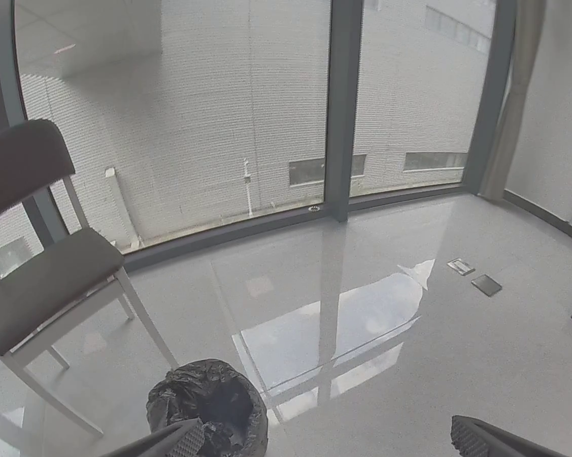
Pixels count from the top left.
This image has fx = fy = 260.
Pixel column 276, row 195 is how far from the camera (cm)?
153.8 centimeters
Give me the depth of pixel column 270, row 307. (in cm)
98.9 centimeters
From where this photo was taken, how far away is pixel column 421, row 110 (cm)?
165.5 centimeters
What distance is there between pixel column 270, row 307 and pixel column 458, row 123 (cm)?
203.4 centimeters
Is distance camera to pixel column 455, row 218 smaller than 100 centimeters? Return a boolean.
false
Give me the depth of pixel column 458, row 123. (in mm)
1835 millimeters
